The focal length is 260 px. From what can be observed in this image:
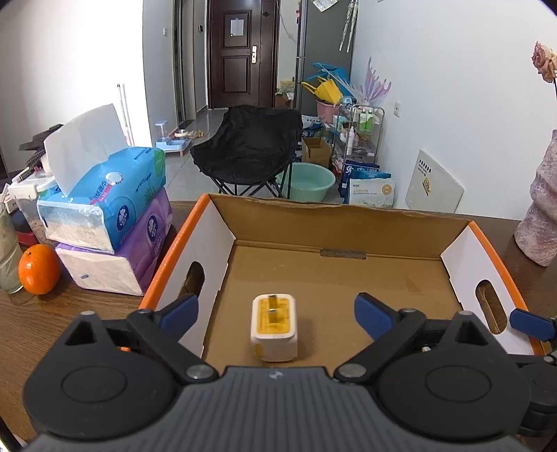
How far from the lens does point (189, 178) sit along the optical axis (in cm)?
201.4

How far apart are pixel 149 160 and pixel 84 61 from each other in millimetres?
2687

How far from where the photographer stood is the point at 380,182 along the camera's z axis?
1.450 m

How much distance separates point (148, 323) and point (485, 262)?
0.311 metres

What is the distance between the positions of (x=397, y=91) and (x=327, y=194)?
86.2 cm

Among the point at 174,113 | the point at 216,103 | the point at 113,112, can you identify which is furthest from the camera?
the point at 216,103

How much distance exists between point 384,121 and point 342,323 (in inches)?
68.57

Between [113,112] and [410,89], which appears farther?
[410,89]

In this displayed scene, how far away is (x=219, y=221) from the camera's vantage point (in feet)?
0.917

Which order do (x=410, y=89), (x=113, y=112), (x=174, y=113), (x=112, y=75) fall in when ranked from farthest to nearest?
(x=174, y=113) > (x=112, y=75) > (x=410, y=89) > (x=113, y=112)

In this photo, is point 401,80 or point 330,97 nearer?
point 401,80

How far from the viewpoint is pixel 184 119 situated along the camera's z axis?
316.6 cm

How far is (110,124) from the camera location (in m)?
0.228

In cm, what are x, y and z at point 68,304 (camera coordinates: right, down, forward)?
(-24.0, 8.3, 21.8)

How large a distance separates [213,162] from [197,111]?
2867 mm

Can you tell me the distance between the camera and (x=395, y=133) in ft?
4.711

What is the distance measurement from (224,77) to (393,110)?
328.9cm

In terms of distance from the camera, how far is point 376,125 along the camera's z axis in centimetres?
160.6

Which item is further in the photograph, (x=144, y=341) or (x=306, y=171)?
(x=306, y=171)

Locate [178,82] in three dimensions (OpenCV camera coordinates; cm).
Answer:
(-124.7, -188.9, 273.8)

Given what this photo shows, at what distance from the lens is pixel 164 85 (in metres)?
2.300

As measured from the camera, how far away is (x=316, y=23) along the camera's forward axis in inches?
76.03

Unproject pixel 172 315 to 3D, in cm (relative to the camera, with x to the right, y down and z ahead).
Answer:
(-4.8, 3.8, 10.9)
